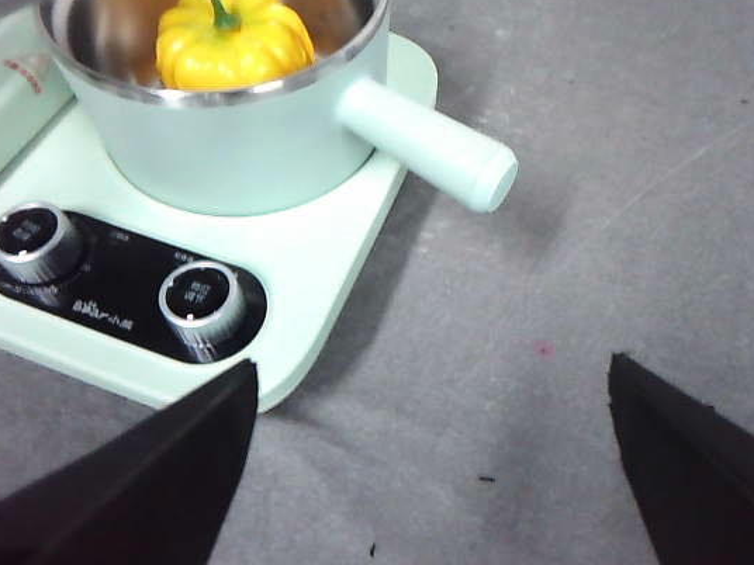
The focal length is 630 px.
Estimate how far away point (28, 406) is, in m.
0.32
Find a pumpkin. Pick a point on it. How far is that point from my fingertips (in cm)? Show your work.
Where the fingertips would meet: at (436, 377), depth ≈ 12.3 cm
Pumpkin: at (235, 35), depth ≈ 32.3 cm
Ahead = object depth - fingertip depth = 32.3 - 12.3 = 20.0 cm
Right of the fingertips ≈ -10.1 cm
Down from the fingertips ≈ -12.6 cm
Straight-line distance = √(ahead² + right² + down²) = √(20.0² + (-10.1)² + (-12.6)²) = 25.7 cm
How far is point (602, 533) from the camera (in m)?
0.30
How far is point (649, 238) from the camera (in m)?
0.40
